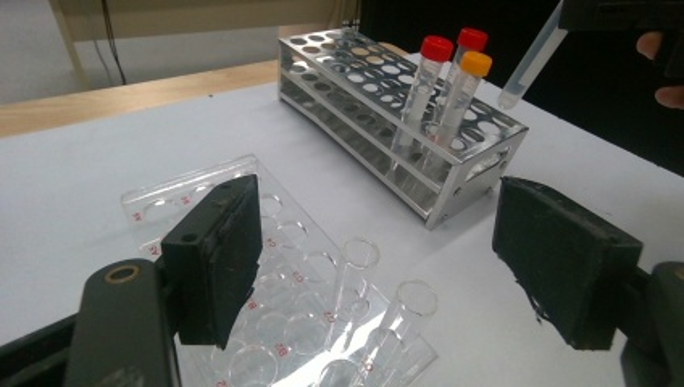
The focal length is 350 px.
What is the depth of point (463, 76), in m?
0.26
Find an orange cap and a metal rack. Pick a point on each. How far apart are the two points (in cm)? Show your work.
Orange cap: pixel (476, 62), depth ≈ 24.8 cm
Metal rack: pixel (346, 76), depth ≈ 32.3 cm
Offset across the image ≈ 9.3 cm
Depth offset = 32.3 - 24.8 = 7.5 cm
Straight-line distance = √(offset across the image² + depth offset²) = √(9.3² + 7.5²) = 11.9 cm
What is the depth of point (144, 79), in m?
1.77
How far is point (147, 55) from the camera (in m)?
1.97
